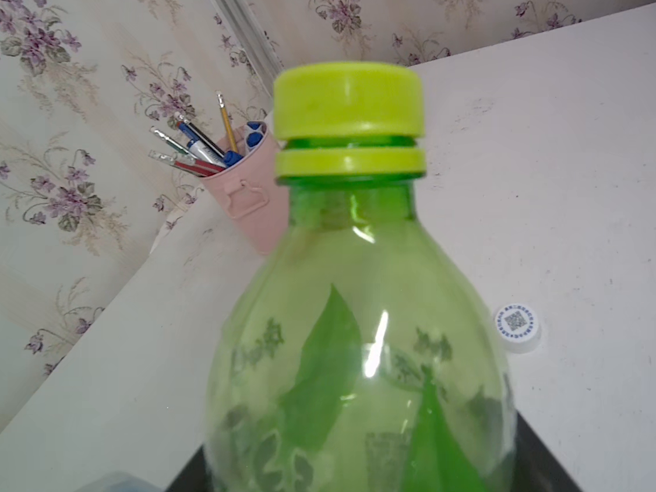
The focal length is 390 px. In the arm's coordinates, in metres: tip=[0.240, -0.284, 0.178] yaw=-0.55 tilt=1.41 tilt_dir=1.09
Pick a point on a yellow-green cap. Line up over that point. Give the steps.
Yellow-green cap: pixel (335, 100)
Going straight down, the gripper lands at: (374, 421)
Gap right in the picture: about 0.021 m (as if seen from straight overhead; perspective puts the point's pixel left of the landing spot)
Gap up in the picture: about 0.018 m
Picture right, in the arm's axes = (cos(yaw), sin(yaw)) = (cos(-0.55), sin(-0.55)) = (0.853, -0.523)
Picture up, in the arm's axes = (-sin(yaw), cos(yaw)) = (0.523, 0.853)
Move = gap right * picture right + gap up * picture up = 0.021 * (0.853, -0.523) + 0.018 * (0.523, 0.853) = (0.027, 0.004) m
Goal = tip + move = (0.240, -0.284) + (0.027, 0.004) = (0.267, -0.280) m
Length of the move = sqrt(0.027^2 + 0.004^2) = 0.027 m
Lined up before the move (within 0.02 m)? 0.027 >= 0.02, so no
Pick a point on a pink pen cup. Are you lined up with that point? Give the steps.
Pink pen cup: pixel (246, 190)
Going straight down, the gripper lands at: (374, 421)
Gap right in the picture: about -0.172 m
Gap up in the picture: about 0.279 m
Picture right, in the arm's axes = (cos(yaw), sin(yaw)) = (cos(-0.55), sin(-0.55)) = (0.853, -0.523)
Picture up, in the arm's axes = (-sin(yaw), cos(yaw)) = (0.523, 0.853)
Move = gap right * picture right + gap up * picture up = -0.172 * (0.853, -0.523) + 0.279 * (0.523, 0.853) = (-0.001, 0.328) m
Goal = tip + move = (0.240, -0.284) + (-0.001, 0.328) = (0.239, 0.044) m
Length of the move = sqrt((-0.001)^2 + 0.328^2) = 0.328 m
Lined up (within 0.02 m)? 0.328 >= 0.02, so no
